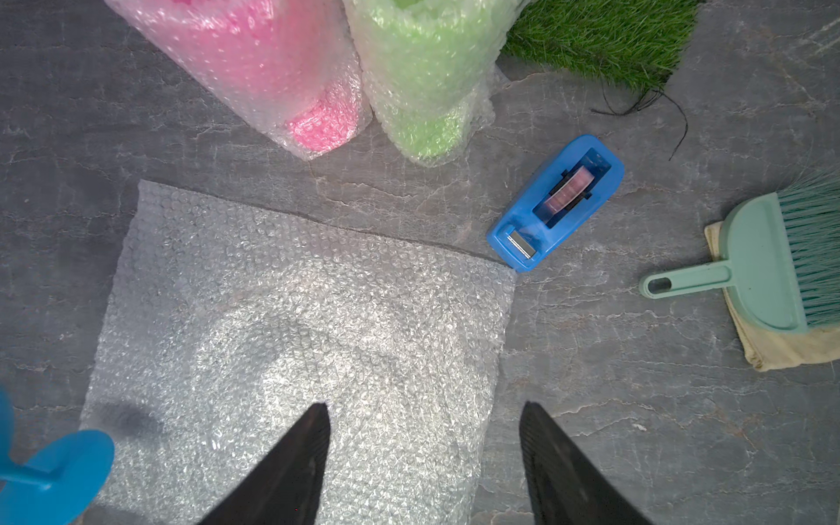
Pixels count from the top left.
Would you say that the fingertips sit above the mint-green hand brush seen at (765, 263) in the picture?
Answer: No.
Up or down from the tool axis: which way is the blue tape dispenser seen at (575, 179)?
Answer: Up.
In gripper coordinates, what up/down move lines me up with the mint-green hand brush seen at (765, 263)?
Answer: 0.039 m down.
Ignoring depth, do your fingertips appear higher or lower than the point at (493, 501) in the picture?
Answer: Higher.
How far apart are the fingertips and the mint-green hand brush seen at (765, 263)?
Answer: approx 0.362 m
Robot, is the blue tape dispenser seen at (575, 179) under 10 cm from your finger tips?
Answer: No.
